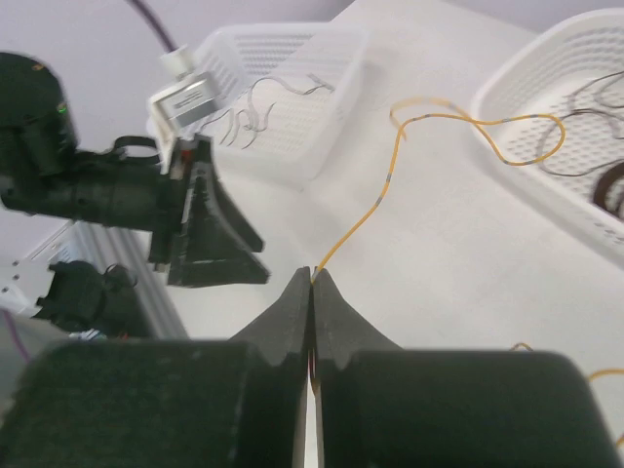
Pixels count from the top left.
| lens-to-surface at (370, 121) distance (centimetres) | 61.7 |
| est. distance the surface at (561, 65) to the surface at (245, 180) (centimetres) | 48.5 |
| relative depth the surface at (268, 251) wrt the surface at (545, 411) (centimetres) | 54.1 |
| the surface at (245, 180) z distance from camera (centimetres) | 65.3 |
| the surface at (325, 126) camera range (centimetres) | 50.0 |
